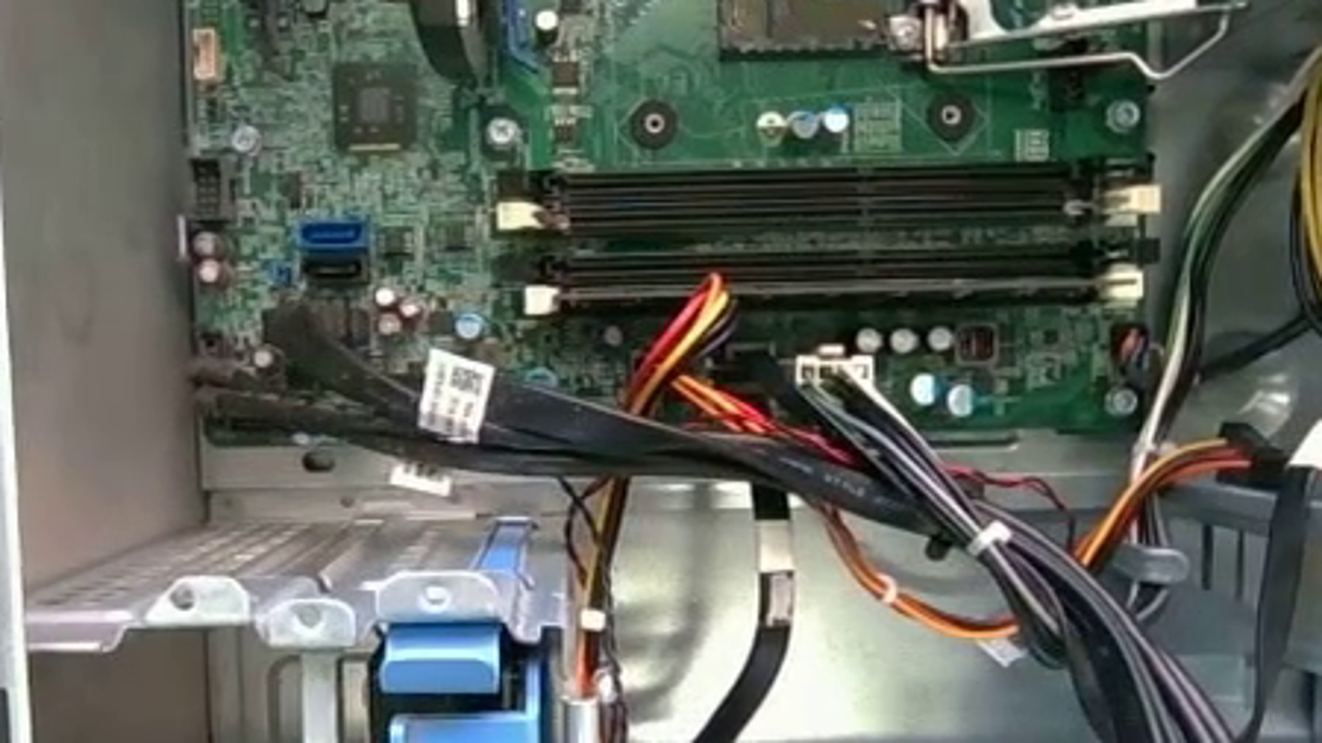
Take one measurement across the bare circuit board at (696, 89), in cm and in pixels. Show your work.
Actual size ≈ 24.1 cm
Edges: (192, 89), (1144, 89)
Size in pixels = 1144 − 192 = 952 px
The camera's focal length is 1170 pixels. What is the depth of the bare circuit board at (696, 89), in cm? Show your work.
Distance = focal length × actual size / size in pixels = 1170 × 24.1 / 952 = 29.6 cm
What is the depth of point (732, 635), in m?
0.323
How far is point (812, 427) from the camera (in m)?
0.253
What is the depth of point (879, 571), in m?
0.316
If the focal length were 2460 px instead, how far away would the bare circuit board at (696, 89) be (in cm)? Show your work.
Distance = focal length × actual size / size in pixels = 2460 × 24.1 / 952 = 62.3 cm
